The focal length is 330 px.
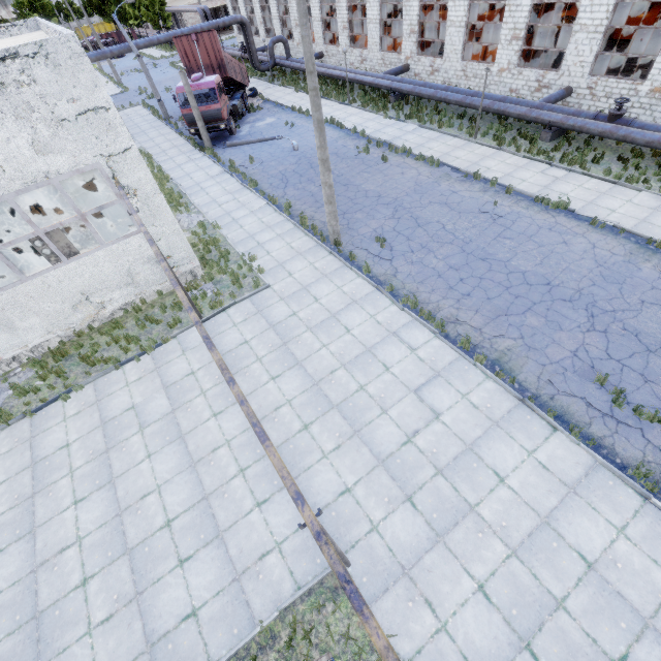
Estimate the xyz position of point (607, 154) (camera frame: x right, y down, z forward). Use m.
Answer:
(13.73, -8.72, 16.36)

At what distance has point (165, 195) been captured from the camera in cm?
2014

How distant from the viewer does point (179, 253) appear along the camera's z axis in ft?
43.7

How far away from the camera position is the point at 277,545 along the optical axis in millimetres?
7457

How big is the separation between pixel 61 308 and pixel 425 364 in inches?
510

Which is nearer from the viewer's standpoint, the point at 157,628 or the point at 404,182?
the point at 157,628

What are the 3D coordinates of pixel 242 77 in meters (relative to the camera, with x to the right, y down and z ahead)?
(-7.41, -21.18, 27.72)

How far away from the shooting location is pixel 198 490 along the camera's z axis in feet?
27.8

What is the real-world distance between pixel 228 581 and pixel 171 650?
143 cm

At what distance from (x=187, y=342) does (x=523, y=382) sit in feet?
35.7

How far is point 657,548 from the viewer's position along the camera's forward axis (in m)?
6.54

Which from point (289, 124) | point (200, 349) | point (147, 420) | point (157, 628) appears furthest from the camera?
point (289, 124)

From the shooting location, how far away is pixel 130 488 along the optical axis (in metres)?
8.77

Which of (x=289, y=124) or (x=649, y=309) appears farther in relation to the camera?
(x=289, y=124)

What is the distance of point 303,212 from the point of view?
626 inches

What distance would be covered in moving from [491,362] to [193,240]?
47.2 ft

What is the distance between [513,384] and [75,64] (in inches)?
576

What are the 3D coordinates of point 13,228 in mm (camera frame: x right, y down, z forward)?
(-15303, -4918, 15977)

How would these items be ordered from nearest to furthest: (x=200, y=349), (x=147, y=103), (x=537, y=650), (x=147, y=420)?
(x=537, y=650), (x=147, y=420), (x=200, y=349), (x=147, y=103)

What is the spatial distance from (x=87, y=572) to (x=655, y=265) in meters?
18.8

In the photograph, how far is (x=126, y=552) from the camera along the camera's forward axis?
25.6 feet

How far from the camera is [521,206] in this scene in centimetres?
1456

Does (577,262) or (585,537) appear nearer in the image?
(585,537)
